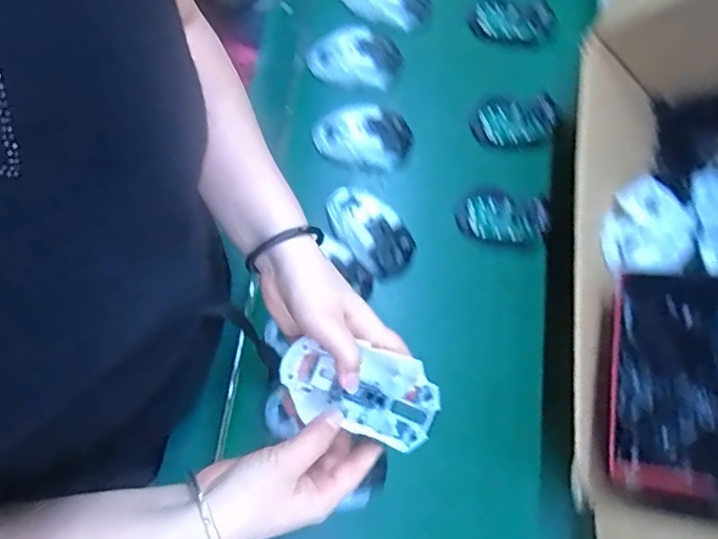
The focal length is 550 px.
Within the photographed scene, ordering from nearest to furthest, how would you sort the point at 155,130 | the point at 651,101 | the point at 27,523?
the point at 155,130 → the point at 27,523 → the point at 651,101

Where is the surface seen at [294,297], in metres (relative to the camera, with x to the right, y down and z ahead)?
(-0.045, 0.019, 0.380)

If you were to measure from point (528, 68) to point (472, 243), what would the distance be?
33.5 centimetres

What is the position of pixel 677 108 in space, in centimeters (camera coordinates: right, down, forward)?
(41.1, -20.7, 70.6)

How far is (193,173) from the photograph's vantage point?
0.987 ft

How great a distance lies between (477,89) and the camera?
0.906 meters

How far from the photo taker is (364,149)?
0.645 meters

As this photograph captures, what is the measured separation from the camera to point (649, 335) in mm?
509

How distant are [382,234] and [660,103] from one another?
0.408m

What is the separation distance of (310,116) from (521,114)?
0.894 feet

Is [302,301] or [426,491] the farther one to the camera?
[426,491]

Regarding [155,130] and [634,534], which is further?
[634,534]

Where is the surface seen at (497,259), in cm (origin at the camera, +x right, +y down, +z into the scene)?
(16.5, -1.1, 64.8)

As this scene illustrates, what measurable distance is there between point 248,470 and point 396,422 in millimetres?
115

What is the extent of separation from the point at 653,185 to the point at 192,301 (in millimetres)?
499

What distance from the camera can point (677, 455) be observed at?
459 millimetres

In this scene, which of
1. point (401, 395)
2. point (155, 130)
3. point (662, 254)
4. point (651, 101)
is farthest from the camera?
point (651, 101)

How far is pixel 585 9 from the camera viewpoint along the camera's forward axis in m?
0.767

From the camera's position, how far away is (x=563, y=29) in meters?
0.754

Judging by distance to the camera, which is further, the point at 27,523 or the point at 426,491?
the point at 426,491

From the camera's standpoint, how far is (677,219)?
0.564 m

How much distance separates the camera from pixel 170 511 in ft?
1.105
